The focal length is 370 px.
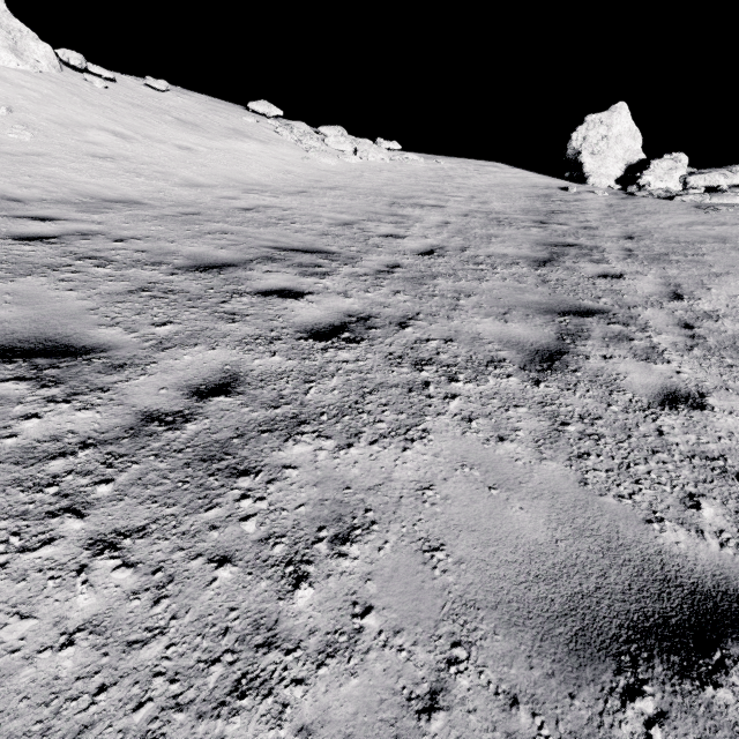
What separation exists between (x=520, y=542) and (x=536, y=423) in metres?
1.15

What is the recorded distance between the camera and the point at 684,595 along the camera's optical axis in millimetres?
1714

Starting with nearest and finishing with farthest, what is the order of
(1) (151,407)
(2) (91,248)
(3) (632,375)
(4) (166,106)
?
(1) (151,407), (3) (632,375), (2) (91,248), (4) (166,106)

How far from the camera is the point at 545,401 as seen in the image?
10.1ft

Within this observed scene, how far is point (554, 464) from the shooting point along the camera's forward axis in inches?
94.3

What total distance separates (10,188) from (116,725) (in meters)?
8.41

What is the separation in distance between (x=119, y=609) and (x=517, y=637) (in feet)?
5.04

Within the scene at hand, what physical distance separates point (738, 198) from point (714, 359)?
42.4 ft

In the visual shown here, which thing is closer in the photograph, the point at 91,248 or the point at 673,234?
the point at 91,248

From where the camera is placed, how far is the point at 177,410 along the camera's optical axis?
2359mm

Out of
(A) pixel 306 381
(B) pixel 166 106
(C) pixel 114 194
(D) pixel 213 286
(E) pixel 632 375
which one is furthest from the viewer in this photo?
(B) pixel 166 106

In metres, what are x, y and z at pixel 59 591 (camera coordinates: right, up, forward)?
(-1.18, -0.85, 1.41)

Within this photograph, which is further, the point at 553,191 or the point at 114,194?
the point at 553,191

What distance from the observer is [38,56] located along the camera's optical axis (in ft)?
38.0

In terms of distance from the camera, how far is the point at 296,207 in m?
8.77

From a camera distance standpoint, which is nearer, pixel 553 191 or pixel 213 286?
pixel 213 286

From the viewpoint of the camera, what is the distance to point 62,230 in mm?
5055

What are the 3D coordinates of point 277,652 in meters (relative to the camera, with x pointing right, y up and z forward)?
(-0.33, -1.02, 1.33)

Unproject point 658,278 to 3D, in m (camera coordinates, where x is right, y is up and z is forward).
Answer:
(5.22, 1.64, 6.67)

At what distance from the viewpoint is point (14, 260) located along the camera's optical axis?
395 centimetres

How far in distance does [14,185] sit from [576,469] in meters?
9.29

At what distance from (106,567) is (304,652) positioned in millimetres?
880

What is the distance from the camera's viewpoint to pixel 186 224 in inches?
248
